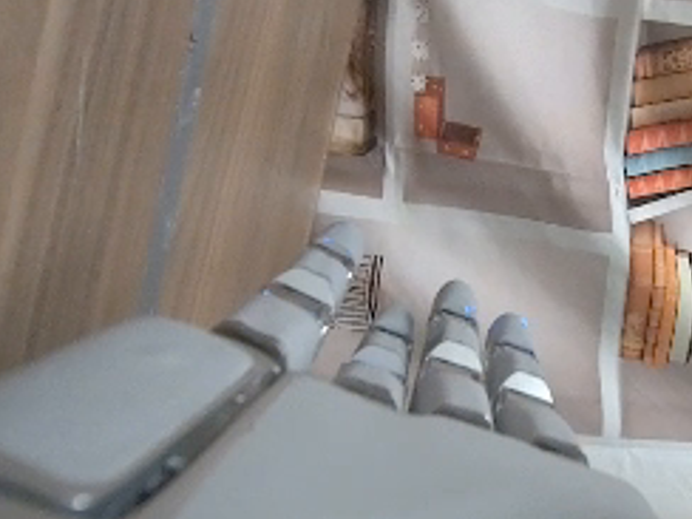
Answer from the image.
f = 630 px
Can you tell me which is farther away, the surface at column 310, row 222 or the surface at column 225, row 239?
the surface at column 310, row 222

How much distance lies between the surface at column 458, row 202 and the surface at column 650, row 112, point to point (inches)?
7.1 inches

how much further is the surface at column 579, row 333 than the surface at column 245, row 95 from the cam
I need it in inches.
7.0 inches

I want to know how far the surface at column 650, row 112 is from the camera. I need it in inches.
19.5 inches

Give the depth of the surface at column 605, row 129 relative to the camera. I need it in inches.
19.9 inches

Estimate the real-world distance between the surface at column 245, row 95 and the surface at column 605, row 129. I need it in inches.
12.3 inches

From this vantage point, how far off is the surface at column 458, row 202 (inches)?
20.9 inches

